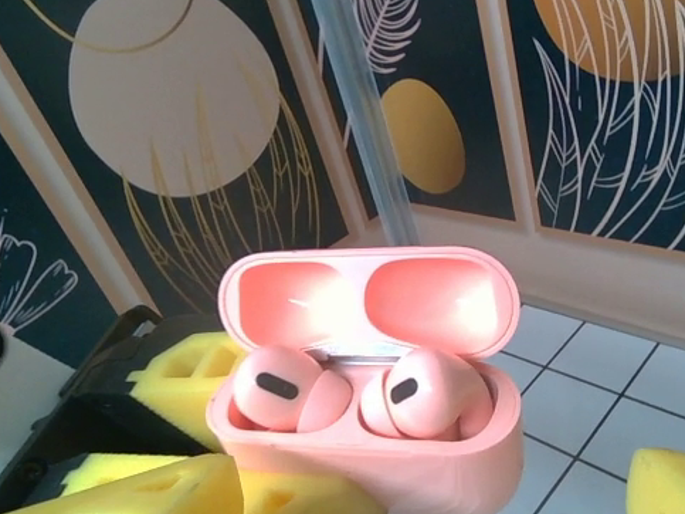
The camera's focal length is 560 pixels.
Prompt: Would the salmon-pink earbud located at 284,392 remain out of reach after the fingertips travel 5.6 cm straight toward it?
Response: No

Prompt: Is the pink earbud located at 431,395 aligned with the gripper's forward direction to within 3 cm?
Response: Yes

